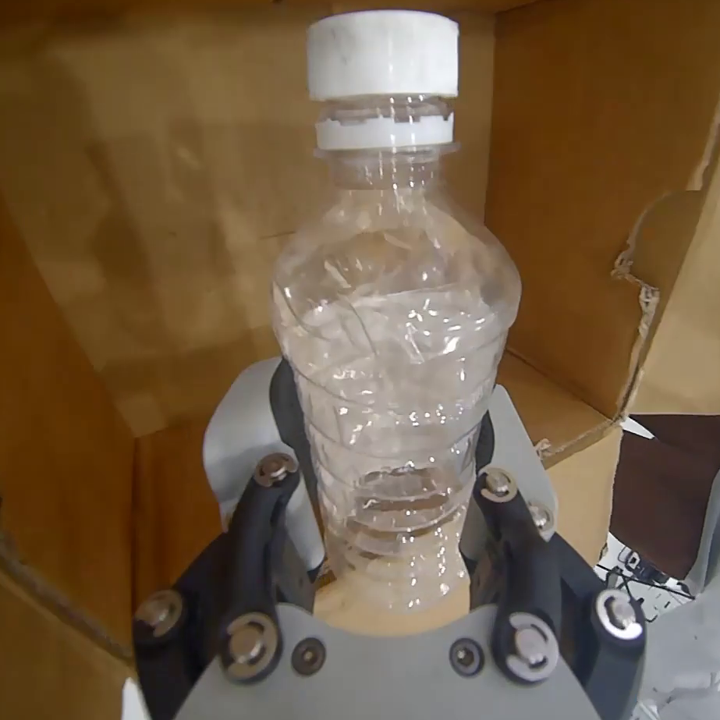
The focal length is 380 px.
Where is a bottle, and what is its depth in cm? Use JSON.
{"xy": [396, 299], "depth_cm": 8.2}
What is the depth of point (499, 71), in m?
0.23
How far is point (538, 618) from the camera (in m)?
0.06
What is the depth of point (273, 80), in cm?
19.0
